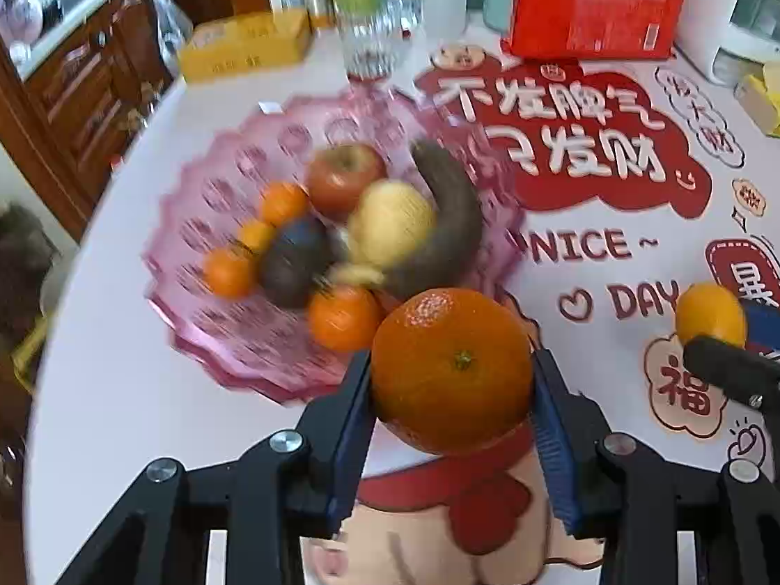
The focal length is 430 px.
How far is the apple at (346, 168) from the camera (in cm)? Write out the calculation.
Real size: about 6.5 cm
Opposite edges: (311, 205), (369, 145)
Size in the image = sqrt((369 - 311)^2 + (205 - 145)^2) = 83 px
Depth = focal length * real size / size in the image = 430 * 6.5 / 83 = 33.7 cm
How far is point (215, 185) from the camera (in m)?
0.320
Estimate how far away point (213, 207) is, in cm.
31.5
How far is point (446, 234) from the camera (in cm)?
27.1
